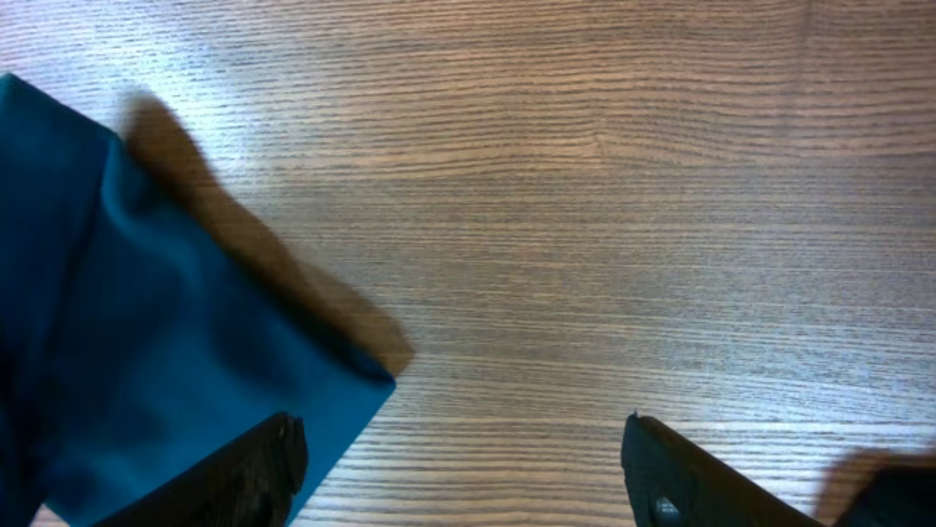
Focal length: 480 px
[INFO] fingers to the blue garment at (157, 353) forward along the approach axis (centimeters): 12
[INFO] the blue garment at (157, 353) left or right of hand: left
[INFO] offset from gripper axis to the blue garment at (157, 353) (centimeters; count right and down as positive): (-15, 7)
